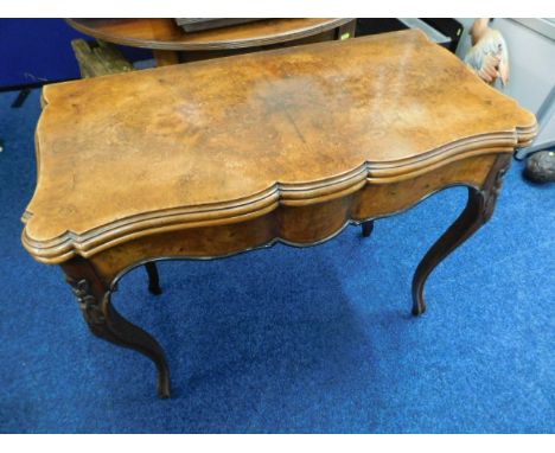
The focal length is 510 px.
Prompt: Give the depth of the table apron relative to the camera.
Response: 86.0 centimeters

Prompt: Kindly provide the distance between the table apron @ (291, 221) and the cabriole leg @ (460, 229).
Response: 43.8 centimeters

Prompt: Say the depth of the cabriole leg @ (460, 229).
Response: 109.2 centimeters

